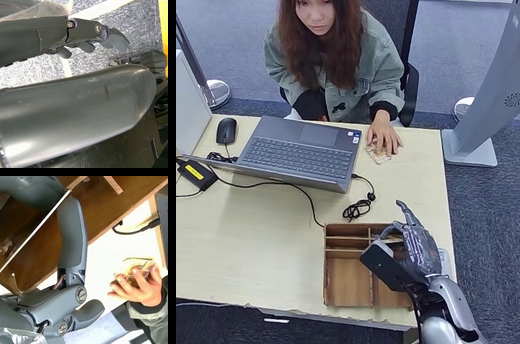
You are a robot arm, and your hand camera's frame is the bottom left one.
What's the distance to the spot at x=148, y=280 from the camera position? 21.5 in.
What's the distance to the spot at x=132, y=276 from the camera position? 20.5 in.
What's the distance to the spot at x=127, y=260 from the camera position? 18.8 in.
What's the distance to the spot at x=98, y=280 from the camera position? 19.4 in.
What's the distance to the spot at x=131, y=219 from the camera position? 15.1 in.
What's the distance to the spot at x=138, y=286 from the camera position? 20.9 in.
